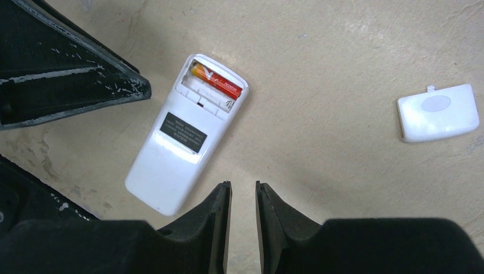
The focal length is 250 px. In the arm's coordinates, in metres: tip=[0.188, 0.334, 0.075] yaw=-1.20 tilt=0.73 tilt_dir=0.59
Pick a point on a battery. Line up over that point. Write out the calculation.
Battery: pixel (200, 71)
Going straight down, the gripper lands at: (257, 164)
Offset right in the image ≈ -0.043 m
Offset up in the image ≈ 0.075 m
Image right, in the arm's axes = (cos(yaw), sin(yaw)) = (cos(-1.20), sin(-1.20)) = (0.362, -0.932)
Image up, in the arm's axes = (-sin(yaw), cos(yaw)) = (0.932, 0.362)
Move = offset right × image right + offset up × image up = -0.043 × (0.362, -0.932) + 0.075 × (0.932, 0.362) = (0.054, 0.067) m
New position = tip + move = (0.188, 0.334) + (0.054, 0.067) = (0.242, 0.401) m
Distance to move = √(0.054² + 0.067²) = 0.086 m
Lined up before moving (within 0.02 m)? 0.086 ≥ 0.02, so no
